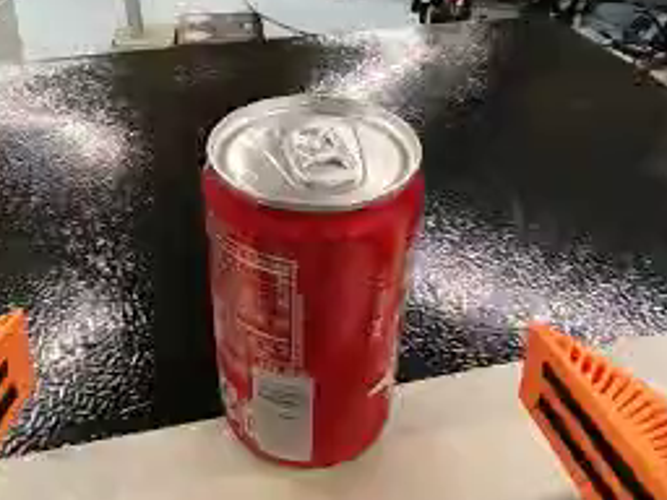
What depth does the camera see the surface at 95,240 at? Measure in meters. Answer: 0.294 m.
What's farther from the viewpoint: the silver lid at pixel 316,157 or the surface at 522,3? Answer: The surface at 522,3.
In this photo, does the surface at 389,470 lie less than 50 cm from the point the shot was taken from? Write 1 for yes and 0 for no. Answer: 1
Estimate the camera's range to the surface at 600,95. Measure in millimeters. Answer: 422 mm.
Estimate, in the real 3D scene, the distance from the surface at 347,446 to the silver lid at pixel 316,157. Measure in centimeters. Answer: 9.7 cm.
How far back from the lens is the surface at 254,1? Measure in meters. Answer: 2.917 m.
